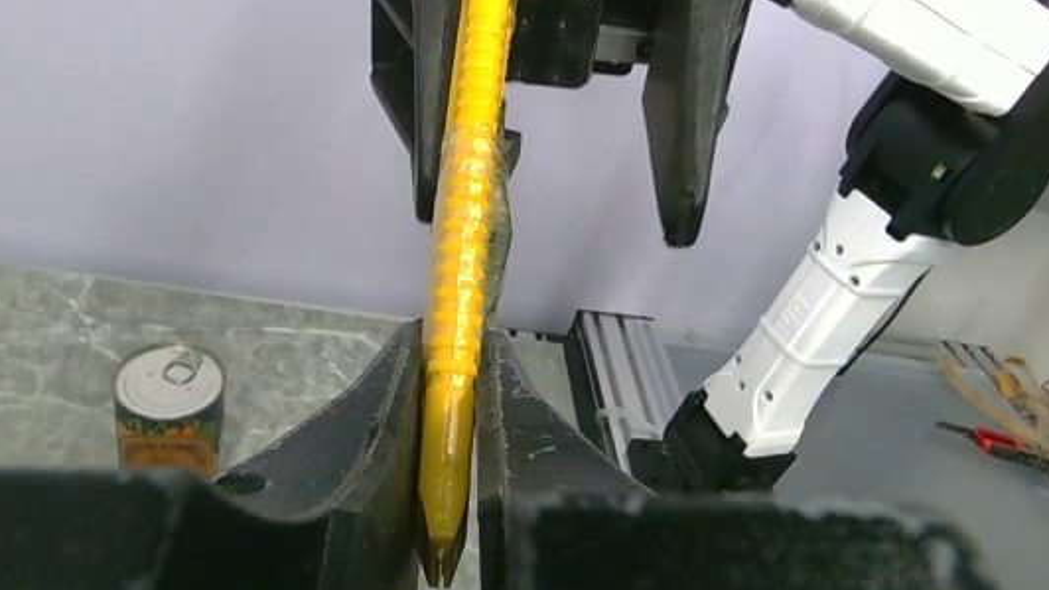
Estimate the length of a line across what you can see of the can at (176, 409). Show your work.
Physical size ≈ 6.9 cm
Endpoints: (115, 409), (223, 409)
Size in pixels = 223 − 115 = 108 px
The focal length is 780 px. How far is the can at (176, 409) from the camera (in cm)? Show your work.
Depth = focal length × physical size / size in pixels = 780 × 6.9 / 108 = 49.8 cm
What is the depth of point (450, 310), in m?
0.122
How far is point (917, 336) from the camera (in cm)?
99.9
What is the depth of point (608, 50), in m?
0.215
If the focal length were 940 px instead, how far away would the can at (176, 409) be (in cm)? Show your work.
Depth = focal length × physical size / size in pixels = 940 × 6.9 / 108 = 60.1 cm
